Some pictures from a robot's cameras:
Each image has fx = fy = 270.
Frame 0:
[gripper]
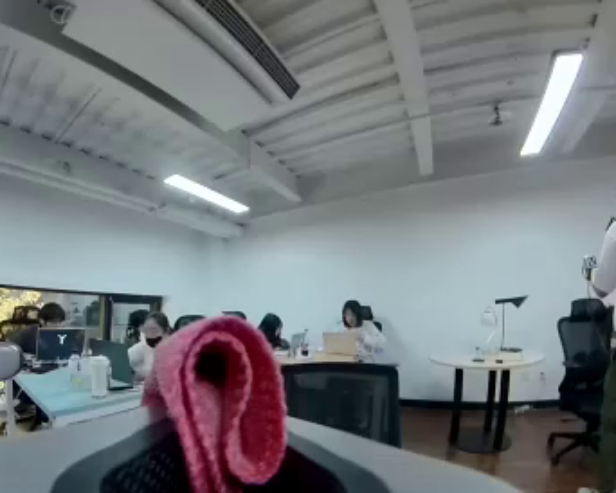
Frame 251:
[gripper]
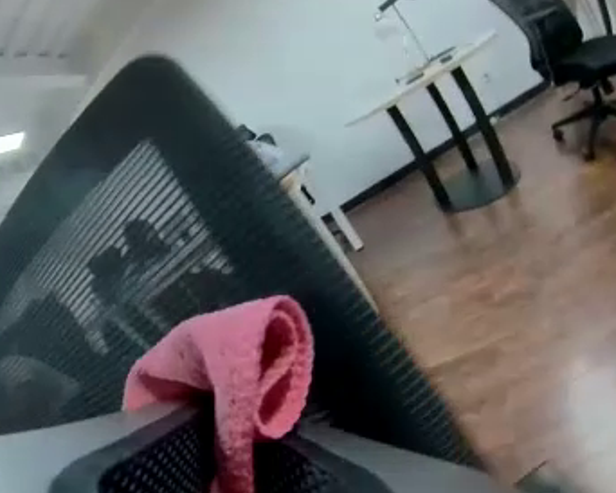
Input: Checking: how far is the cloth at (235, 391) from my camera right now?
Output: It's 7 cm away.
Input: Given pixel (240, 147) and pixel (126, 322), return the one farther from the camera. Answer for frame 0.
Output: It's pixel (126, 322).
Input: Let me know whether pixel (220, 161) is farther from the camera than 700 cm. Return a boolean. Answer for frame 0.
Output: False
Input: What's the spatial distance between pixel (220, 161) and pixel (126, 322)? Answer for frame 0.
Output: That's roughly 252 cm.
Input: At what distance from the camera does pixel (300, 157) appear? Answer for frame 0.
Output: That's 323 cm.
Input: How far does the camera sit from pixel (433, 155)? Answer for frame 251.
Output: Maybe 232 cm.
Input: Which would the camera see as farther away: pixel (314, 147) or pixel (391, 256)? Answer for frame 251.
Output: Farther: pixel (314, 147)
